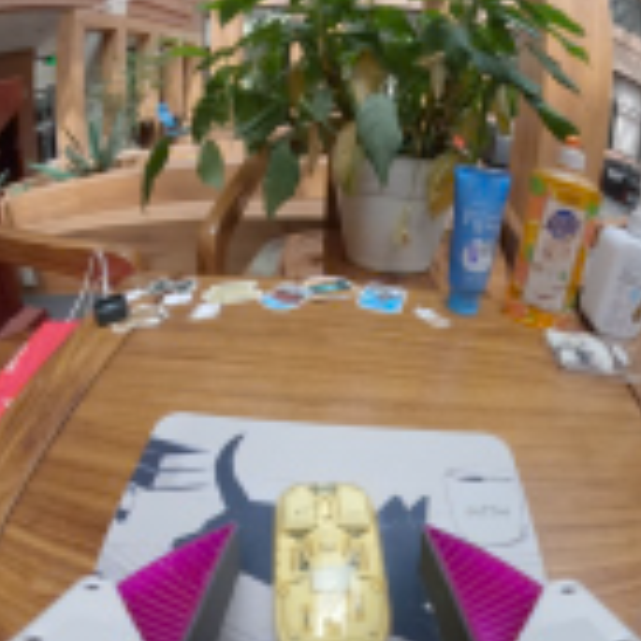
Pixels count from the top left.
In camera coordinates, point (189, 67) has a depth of 5404 mm.
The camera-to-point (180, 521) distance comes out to 211 mm.
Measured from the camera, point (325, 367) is 349 mm away.
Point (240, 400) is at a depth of 310 mm.
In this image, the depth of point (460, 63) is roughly 565 mm.
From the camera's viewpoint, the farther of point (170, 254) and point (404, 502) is point (170, 254).
